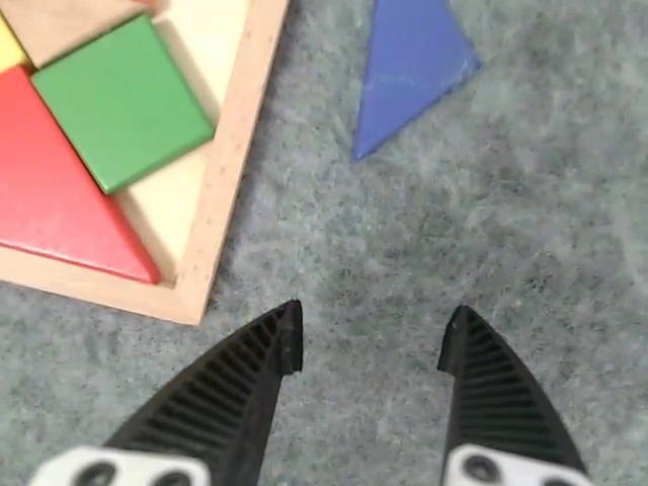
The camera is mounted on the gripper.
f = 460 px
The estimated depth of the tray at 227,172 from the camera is 5.4 inches.
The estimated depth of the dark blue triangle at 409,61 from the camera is 5.6 inches.
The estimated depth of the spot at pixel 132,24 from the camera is 5.1 inches.
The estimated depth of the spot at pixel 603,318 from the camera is 6.6 inches.
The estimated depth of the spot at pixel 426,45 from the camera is 5.6 inches.
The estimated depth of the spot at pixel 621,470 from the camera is 7.0 inches.
